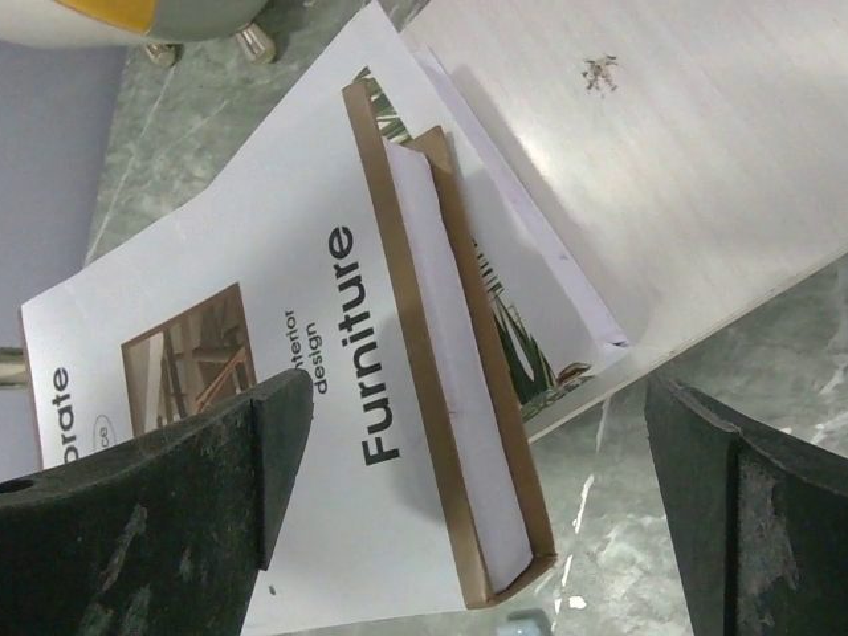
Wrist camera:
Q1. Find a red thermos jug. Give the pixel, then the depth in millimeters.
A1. not in this picture

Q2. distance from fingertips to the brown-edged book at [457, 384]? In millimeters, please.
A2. 16 mm

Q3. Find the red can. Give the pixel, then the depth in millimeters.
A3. no red can in view

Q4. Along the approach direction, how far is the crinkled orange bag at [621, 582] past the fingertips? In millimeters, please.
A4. crinkled orange bag not found

